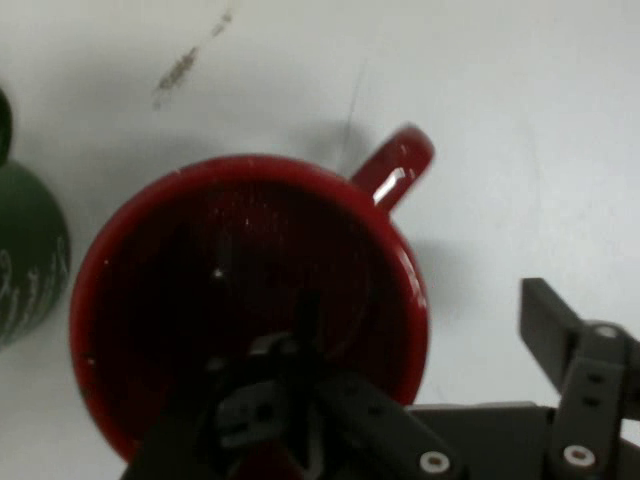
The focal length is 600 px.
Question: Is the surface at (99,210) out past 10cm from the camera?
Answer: yes

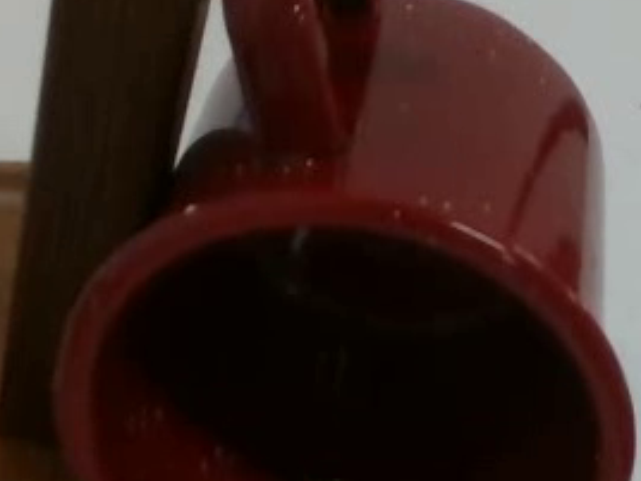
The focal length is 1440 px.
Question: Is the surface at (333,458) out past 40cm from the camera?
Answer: no

